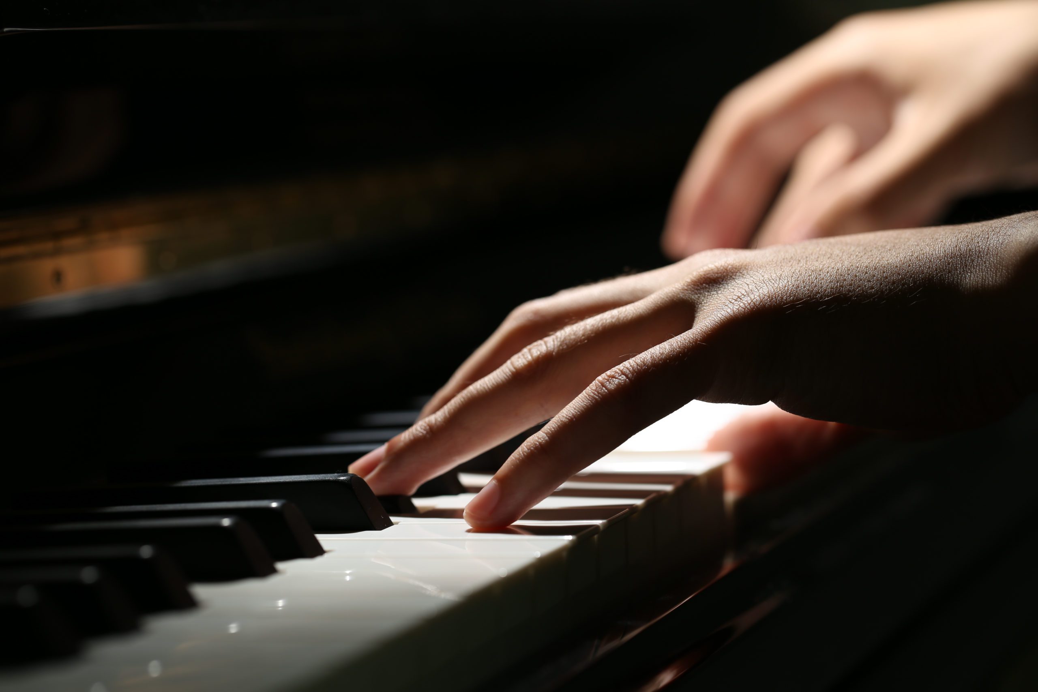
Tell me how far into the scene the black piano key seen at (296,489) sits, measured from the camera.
about 328 mm
